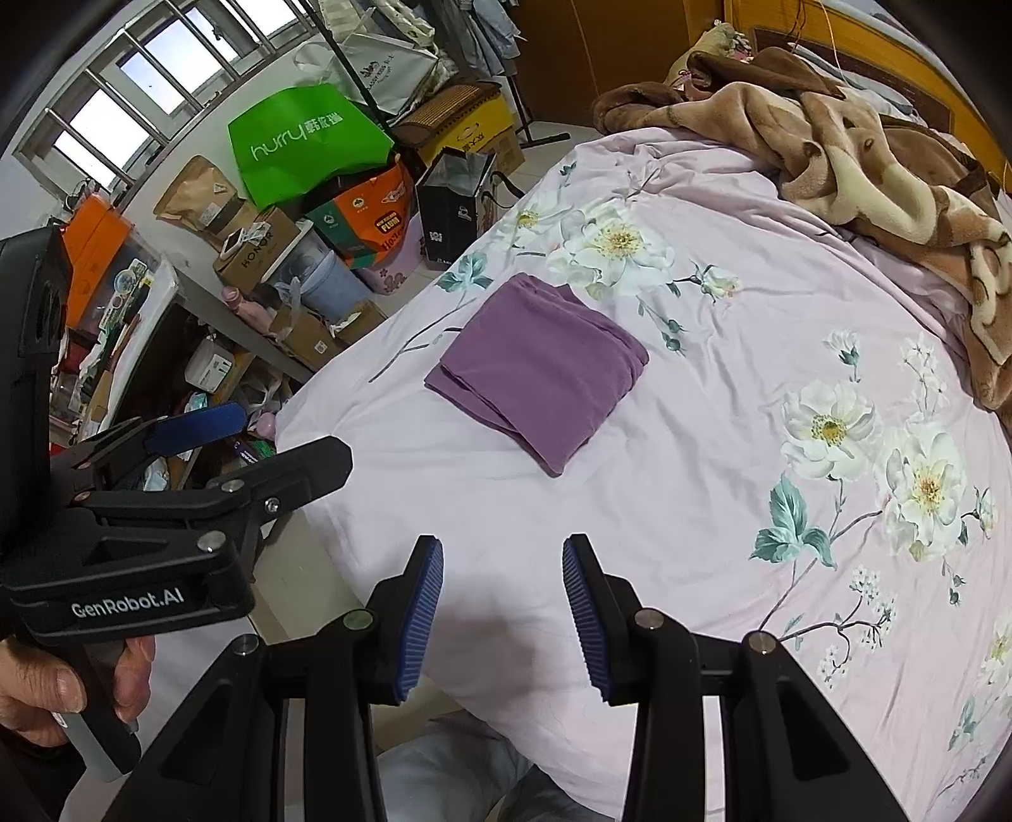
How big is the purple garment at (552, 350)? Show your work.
Actual span ≈ 18.3 cm
Edges: (493, 427), (587, 307)
Span in the image = √((587 - 493)² + (427 - 307)²) = 152 px
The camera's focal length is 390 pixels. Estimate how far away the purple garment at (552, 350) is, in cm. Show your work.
Depth = focal length × actual span / span in the image = 390 × 18.3 / 152 = 47.0 cm
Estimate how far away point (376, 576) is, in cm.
38.8
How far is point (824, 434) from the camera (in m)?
0.353
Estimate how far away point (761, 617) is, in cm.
31.4
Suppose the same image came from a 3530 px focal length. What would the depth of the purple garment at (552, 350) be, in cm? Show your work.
Depth = focal length × actual span / span in the image = 3530 × 18.3 / 152 = 425.0 cm
